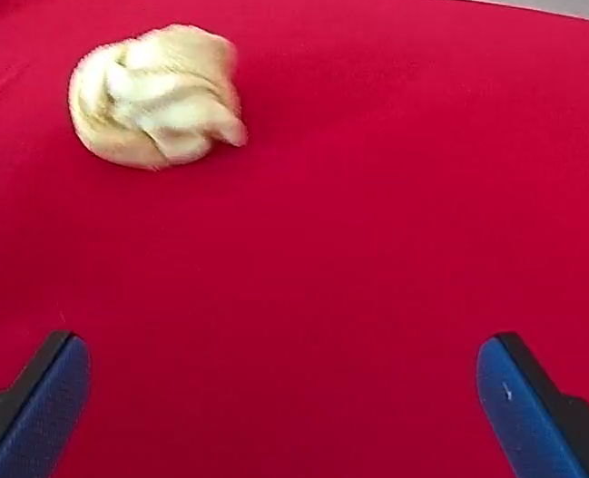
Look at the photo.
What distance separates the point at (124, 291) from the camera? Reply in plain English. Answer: The point at (124, 291) sits 20.1cm from the camera.
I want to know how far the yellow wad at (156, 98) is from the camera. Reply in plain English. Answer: The depth of the yellow wad at (156, 98) is 21.0cm.
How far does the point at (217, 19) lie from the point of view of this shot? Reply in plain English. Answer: Relative to the camera, the point at (217, 19) sits at a depth of 32.9cm.
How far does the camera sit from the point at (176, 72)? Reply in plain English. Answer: The point at (176, 72) has a depth from the camera of 20.9cm.
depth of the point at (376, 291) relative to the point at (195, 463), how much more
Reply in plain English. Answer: Compared with the point at (195, 463), the point at (376, 291) is farther from the lens by 3.7cm.
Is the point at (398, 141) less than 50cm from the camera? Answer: yes
